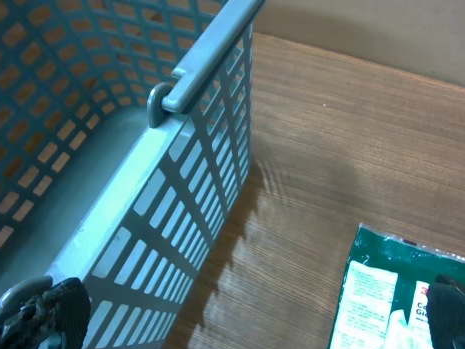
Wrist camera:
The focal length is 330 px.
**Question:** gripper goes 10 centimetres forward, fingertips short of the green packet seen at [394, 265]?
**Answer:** yes

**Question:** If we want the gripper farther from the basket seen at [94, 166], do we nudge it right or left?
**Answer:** right

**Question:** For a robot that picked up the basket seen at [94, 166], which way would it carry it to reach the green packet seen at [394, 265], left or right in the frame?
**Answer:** right

